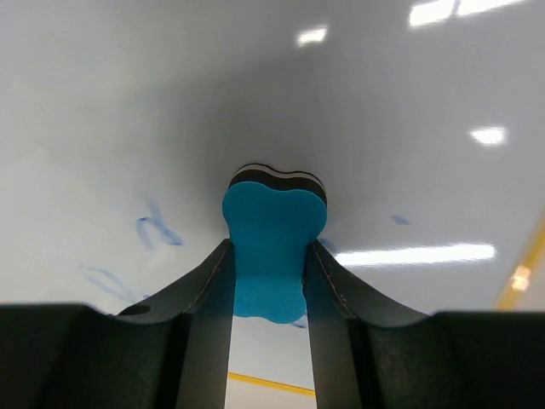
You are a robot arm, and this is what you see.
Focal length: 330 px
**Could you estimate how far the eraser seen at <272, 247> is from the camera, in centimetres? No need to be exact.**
Roughly 13 centimetres from the viewpoint.

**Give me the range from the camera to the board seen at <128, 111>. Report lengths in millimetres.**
Approximately 143 millimetres.

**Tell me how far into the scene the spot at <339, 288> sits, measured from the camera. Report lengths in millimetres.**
Somewhere near 91 millimetres.

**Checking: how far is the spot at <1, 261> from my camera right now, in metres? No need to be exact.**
Around 0.22 metres.

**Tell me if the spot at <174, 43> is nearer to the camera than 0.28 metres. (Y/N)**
Y

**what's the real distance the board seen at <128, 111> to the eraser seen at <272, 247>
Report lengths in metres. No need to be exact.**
Best guess: 0.09 metres.

